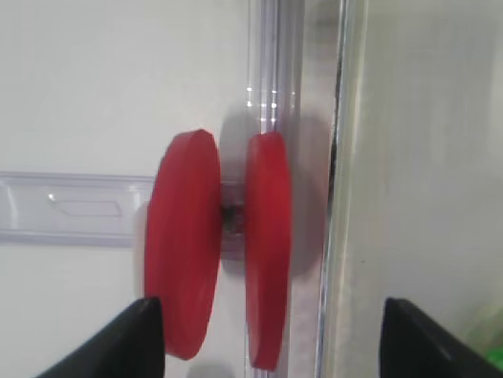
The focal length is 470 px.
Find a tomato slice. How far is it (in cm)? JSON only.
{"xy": [185, 220], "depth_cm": 14.1}
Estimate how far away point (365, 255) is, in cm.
21.4
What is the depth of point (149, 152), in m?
0.210
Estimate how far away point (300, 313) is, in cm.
22.4
